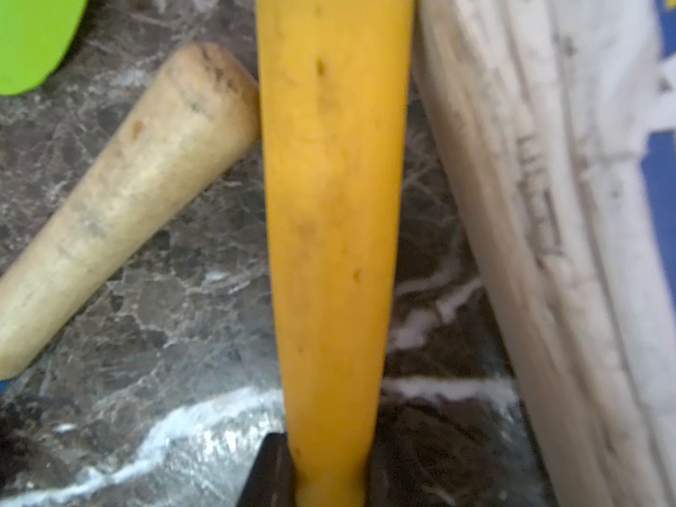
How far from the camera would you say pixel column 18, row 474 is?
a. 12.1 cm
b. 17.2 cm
a. 12.1 cm
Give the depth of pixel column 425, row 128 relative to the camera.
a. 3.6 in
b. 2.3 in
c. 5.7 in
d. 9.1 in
a. 3.6 in
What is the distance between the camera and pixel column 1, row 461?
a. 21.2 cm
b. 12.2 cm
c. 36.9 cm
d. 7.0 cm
b. 12.2 cm
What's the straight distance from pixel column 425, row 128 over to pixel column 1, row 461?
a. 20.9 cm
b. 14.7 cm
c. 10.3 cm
b. 14.7 cm
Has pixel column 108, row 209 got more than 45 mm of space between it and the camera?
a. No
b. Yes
b. Yes
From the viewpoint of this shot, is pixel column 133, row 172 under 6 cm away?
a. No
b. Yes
a. No
